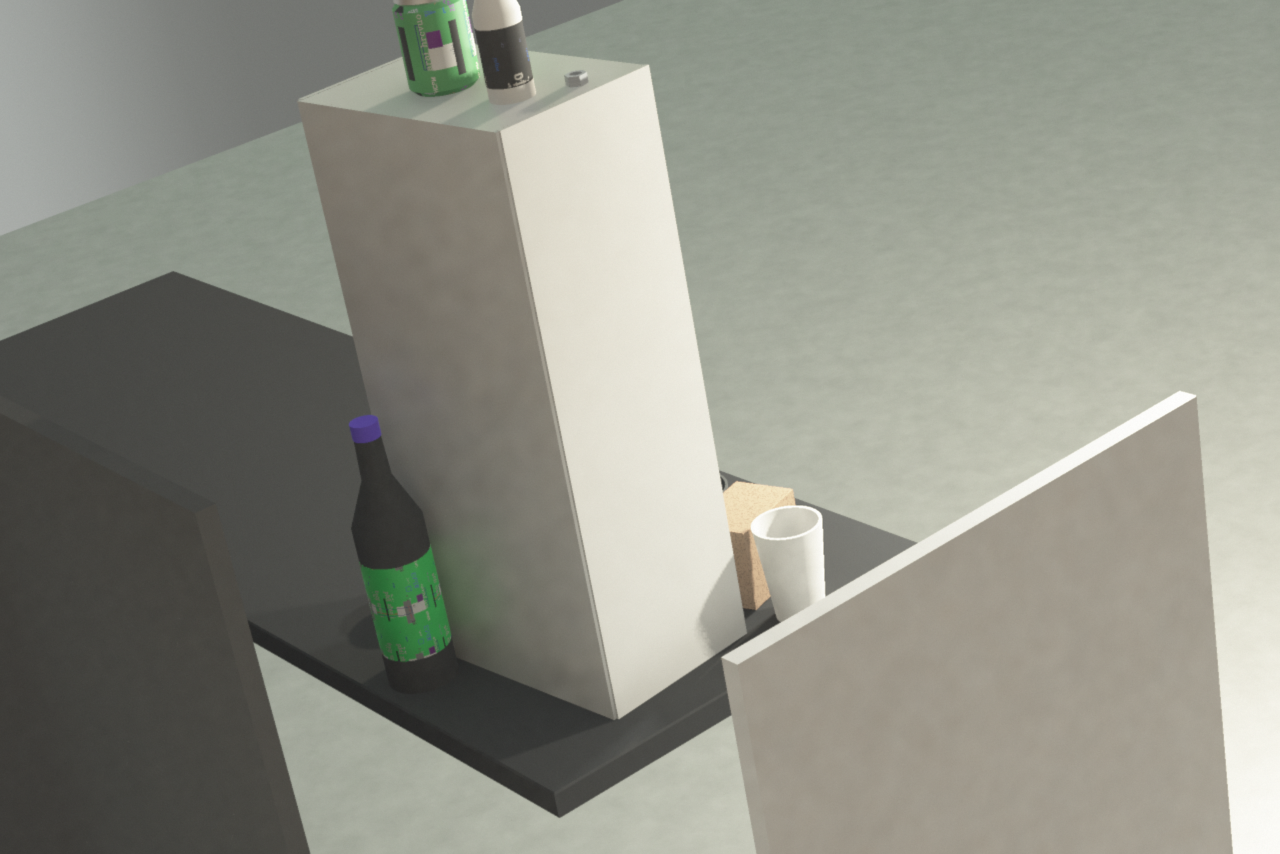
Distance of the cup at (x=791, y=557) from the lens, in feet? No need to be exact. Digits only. 8
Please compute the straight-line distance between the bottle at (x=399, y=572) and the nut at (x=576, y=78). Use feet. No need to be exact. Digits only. 2
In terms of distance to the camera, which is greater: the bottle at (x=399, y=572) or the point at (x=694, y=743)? point at (x=694, y=743)
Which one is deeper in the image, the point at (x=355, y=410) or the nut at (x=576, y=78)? point at (x=355, y=410)
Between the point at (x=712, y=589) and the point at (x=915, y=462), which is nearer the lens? point at (x=712, y=589)
